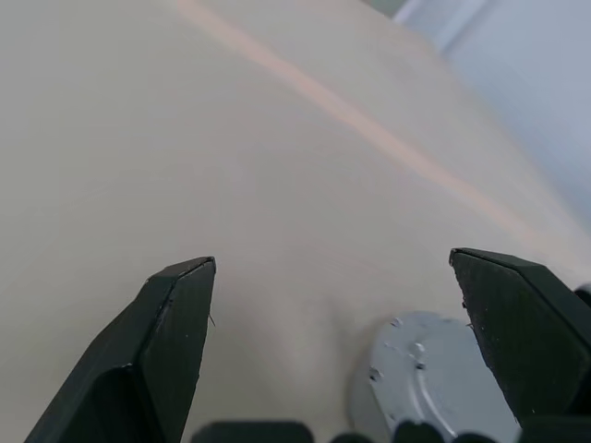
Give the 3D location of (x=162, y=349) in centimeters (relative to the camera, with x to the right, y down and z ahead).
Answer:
(-2.5, 2.2, 6.5)

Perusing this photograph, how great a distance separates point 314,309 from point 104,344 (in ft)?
0.426

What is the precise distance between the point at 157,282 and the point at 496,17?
1143 mm

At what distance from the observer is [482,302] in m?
0.088

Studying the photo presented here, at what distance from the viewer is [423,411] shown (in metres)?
0.136

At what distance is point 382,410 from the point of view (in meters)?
0.145

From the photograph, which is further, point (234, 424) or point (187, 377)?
point (187, 377)

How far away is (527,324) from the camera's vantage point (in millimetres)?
71

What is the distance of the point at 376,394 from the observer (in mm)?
147

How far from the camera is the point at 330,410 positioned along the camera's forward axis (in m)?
0.152

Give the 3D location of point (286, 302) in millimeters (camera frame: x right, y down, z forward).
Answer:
(-5, 37, 175)

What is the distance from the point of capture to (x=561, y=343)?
0.203 ft

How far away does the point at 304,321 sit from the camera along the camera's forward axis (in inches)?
6.86

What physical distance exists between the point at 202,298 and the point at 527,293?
0.073 metres

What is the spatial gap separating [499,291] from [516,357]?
1.4cm

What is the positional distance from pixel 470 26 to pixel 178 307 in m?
1.159

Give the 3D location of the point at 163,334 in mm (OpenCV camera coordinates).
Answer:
(-25, 20, 67)

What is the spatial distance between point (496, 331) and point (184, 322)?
70 millimetres

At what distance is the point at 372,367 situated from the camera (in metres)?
0.156
